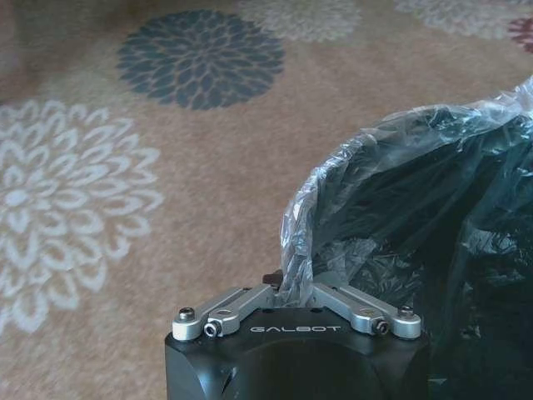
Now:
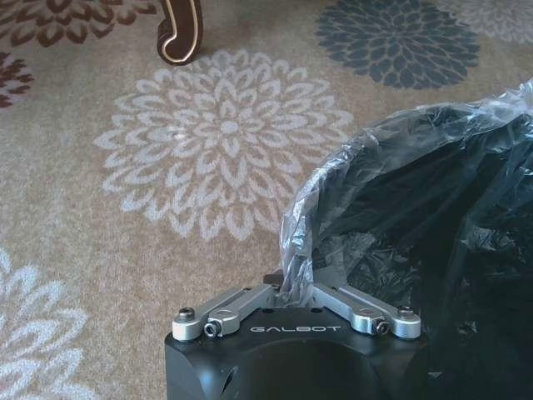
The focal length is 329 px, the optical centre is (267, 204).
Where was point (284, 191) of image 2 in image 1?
[83, 257]
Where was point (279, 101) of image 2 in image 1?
[76, 153]
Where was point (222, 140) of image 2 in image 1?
[8, 215]
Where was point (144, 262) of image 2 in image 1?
out of view
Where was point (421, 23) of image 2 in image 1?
[228, 37]
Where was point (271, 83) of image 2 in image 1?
[66, 134]
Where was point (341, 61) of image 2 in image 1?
[146, 92]
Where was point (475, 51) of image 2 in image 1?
[280, 56]
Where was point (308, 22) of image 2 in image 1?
[108, 56]
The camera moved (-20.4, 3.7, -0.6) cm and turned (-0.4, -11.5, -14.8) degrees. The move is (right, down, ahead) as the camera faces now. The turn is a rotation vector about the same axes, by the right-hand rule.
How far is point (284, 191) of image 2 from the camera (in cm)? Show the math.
In image 1: (83, 257)
Lens distortion: small
Corrected for the turn = (83, 257) rotated by (0.4, 11.5, 14.8) degrees = (155, 214)
Disparity in x = 155 − 284 = -129 px
Pixels from centre = 155 − 267 = -112 px
Depth = (focal length × move right − pixels from centre × move ahead) ÷ disparity = (329 × (-20.4) − (-112) × (-0.6)) ÷ (-129) = (-6711.6 − 67.2) ÷ (-129) = -6778.8 ÷ (-129) = 52.5 cm
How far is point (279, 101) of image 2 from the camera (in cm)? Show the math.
In image 1: (76, 153)
Lens distortion: small
Corrected for the turn = (76, 153) rotated by (0.4, 11.5, 14.8) degrees = (173, 120)
Disparity in x = 173 − 279 = -106 px
Pixels from centre = 173 − 267 = -94 px
Depth = (focal length × move right − pixels from centre × move ahead) ÷ disparity = (329 × (-20.4) − (-94) × (-0.6)) ÷ (-106) = (-6711.6 − 56.4) ÷ (-106) = -6768 ÷ (-106) = 63.8 cm
